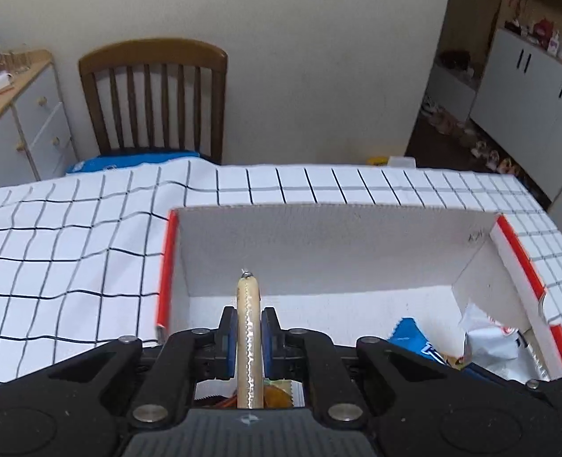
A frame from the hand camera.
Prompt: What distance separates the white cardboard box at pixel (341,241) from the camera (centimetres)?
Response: 25.3 cm

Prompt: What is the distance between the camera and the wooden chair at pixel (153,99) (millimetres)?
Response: 909 mm

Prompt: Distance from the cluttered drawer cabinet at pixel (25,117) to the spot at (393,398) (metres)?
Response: 0.877 m

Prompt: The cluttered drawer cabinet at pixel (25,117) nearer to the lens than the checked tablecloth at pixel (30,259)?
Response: nope

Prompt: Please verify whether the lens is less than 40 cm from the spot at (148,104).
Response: nope

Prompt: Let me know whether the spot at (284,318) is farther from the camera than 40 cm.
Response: nope

